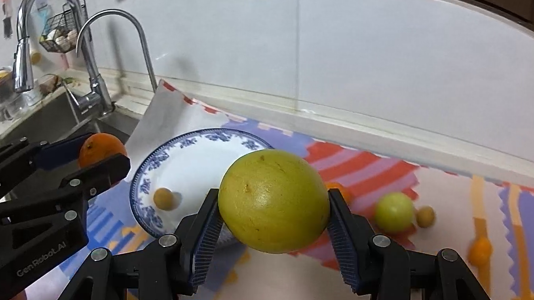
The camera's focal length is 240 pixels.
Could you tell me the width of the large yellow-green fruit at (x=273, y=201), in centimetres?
Around 4.6 centimetres
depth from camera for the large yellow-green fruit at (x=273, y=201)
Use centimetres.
Around 9.0 centimetres
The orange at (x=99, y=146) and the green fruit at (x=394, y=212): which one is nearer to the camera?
The orange
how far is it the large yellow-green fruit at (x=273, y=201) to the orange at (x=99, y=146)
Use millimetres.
Around 134 millimetres
